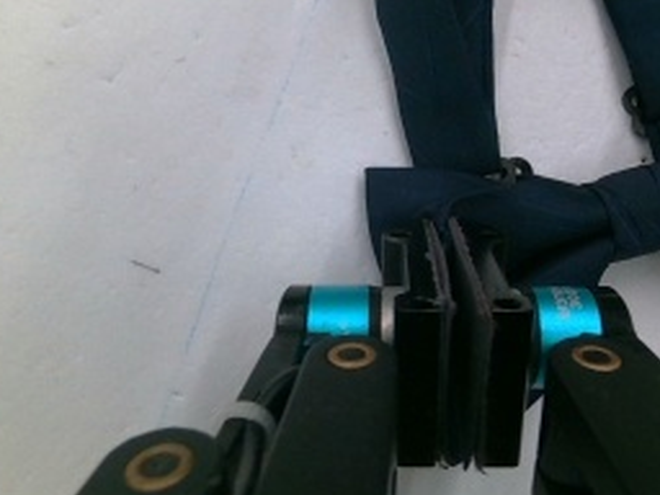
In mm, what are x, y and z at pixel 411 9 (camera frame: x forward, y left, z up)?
(98, -15, 43)

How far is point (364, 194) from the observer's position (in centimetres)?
10.8

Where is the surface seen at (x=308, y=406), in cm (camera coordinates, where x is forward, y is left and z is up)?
(5.9, 0.2, -1.6)

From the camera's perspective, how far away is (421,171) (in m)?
0.098

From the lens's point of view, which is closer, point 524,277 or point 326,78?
point 524,277

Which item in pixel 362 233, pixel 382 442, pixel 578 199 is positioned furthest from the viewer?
pixel 362 233

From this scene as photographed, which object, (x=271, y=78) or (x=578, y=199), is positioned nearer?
(x=578, y=199)

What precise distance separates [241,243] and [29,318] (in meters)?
0.039

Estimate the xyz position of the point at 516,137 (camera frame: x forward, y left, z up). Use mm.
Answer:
(119, -41, 24)

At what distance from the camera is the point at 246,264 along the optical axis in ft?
0.359

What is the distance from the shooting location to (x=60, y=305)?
0.345ft

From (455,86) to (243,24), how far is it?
4.7 cm

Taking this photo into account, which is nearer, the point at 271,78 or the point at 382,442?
the point at 382,442

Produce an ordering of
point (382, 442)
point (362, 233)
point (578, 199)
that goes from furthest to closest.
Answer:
point (362, 233) → point (578, 199) → point (382, 442)

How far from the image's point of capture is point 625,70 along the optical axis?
0.124 m

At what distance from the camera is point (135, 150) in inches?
4.35

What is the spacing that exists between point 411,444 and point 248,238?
0.053 m

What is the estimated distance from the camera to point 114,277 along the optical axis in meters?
0.107

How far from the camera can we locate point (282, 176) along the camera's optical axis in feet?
0.369

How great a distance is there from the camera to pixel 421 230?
9.1 cm

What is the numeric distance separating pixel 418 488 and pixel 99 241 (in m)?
0.076

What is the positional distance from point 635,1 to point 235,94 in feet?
0.299
